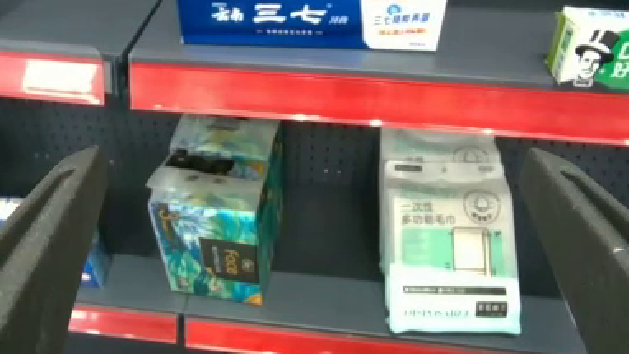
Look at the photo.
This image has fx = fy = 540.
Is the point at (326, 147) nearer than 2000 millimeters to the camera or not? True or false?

true

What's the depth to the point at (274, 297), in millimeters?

746 millimeters

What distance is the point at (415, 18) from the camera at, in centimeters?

46.8 centimeters

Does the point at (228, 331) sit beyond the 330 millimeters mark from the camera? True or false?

true

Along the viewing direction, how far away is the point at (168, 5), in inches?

21.1 inches

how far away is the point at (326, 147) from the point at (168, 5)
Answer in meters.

0.409 meters

